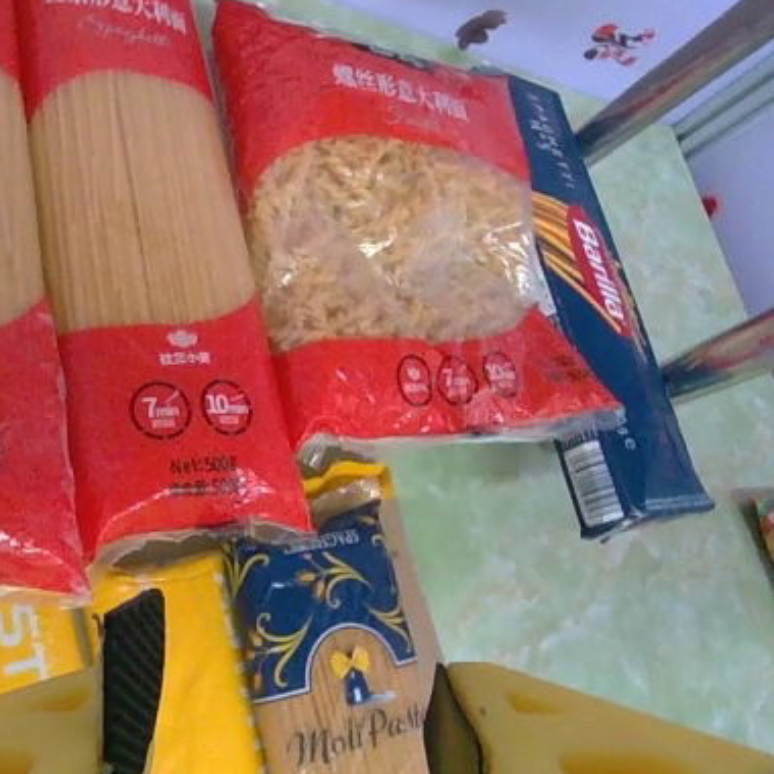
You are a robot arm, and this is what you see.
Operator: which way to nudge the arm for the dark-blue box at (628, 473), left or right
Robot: right
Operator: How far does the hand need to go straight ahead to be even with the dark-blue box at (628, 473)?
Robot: approximately 253 mm
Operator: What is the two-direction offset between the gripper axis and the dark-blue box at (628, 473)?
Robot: right 158 mm and down 145 mm
